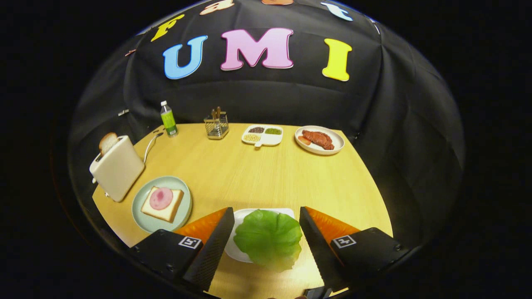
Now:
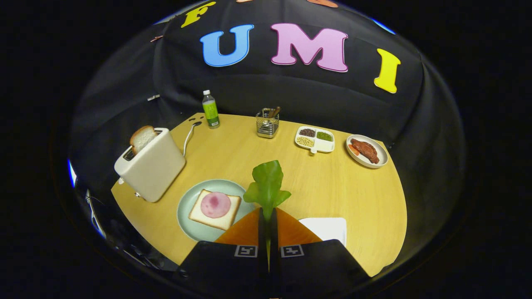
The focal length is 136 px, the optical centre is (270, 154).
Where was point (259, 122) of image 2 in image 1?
[209, 125]
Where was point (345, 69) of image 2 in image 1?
[290, 65]
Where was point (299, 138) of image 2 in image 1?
[246, 135]
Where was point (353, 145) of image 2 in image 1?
[304, 136]
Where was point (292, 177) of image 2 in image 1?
[235, 170]
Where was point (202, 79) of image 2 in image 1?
[163, 92]
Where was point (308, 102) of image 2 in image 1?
[257, 102]
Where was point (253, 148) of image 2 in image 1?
[202, 149]
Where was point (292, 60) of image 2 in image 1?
[239, 64]
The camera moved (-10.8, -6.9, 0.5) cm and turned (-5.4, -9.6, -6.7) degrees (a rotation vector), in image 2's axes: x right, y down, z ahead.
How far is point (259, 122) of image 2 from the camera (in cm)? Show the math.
Same point in image 1: (209, 125)
Lens distortion: too large to triangulate
Depth by eye ≈ 53.4 cm
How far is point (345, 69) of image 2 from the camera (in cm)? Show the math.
Same point in image 1: (290, 65)
Lens distortion: too large to triangulate
Depth by eye ≈ 43.8 cm
